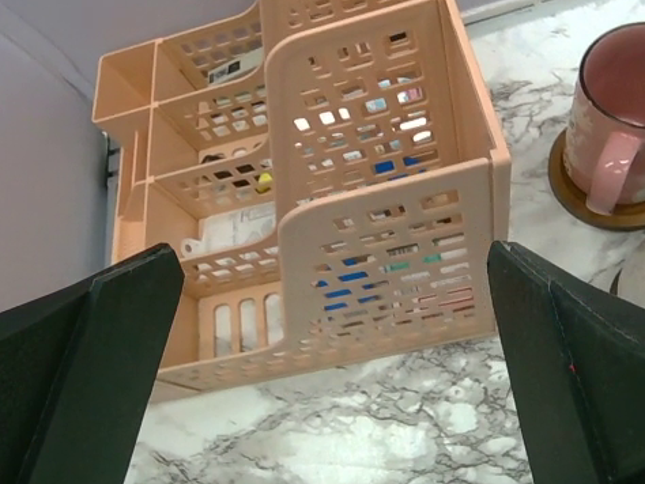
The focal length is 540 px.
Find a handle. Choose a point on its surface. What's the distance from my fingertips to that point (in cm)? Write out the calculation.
Where the fingertips would meet: pixel (332, 254), depth ≈ 14.9 cm
Handle: pixel (621, 150), depth ≈ 33.1 cm
Ahead = object depth - fingertip depth = 33.1 - 14.9 = 18.2 cm
Right of the fingertips ≈ 17.1 cm
Down from the fingertips ≈ -4.2 cm
Distance = √(ahead² + right² + down²) = √(18.2² + 17.1² + (-4.2)²) = 25.3 cm
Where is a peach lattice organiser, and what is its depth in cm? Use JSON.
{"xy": [364, 113], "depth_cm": 28.0}
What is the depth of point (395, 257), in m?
0.243
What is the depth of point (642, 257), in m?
0.339
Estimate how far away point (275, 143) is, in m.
0.288
